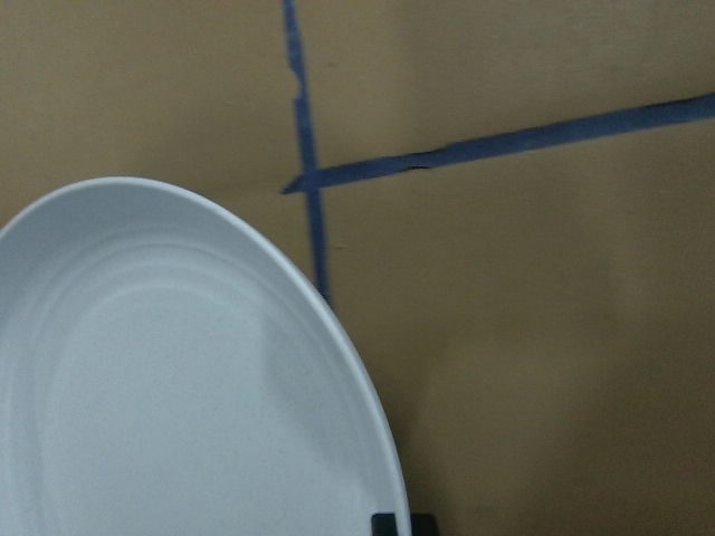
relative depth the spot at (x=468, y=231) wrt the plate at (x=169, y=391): 5 cm
